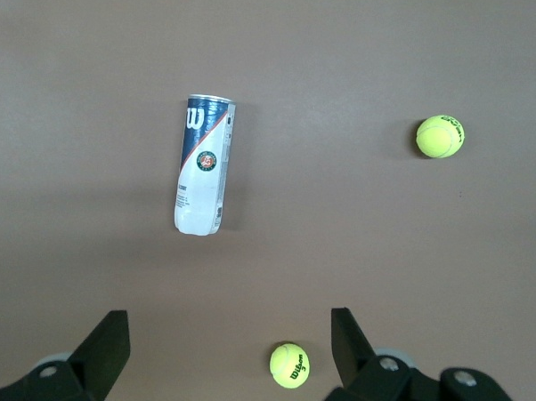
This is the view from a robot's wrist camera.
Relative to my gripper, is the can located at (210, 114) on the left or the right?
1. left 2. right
1. left
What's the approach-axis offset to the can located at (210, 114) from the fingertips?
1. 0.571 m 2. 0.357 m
2. 0.357 m
